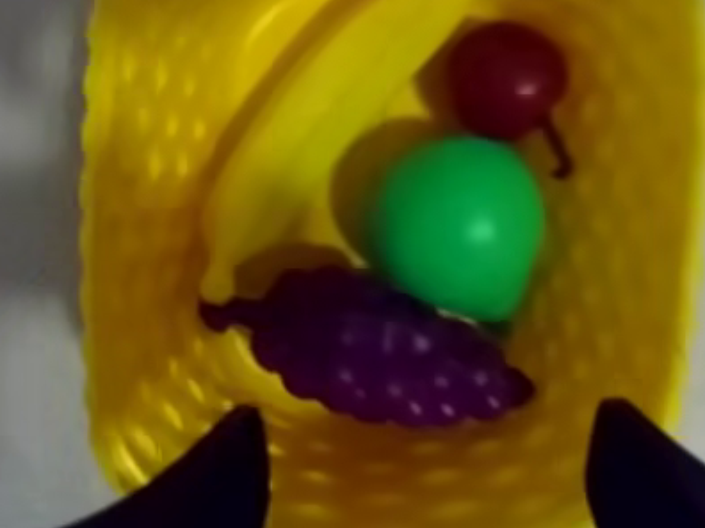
Suppose the picture is drawn on a screen starting at its bottom row. Which shows up first, the curved yellow banana @ column 383, row 32 or the green fruit @ column 458, row 208?
(A) the curved yellow banana
(B) the green fruit
=> B
If paint floods the photo upward from the bottom, does the green fruit @ column 458, row 208 stay clear of it longer than the curved yellow banana @ column 383, row 32?
(A) yes
(B) no
=> B
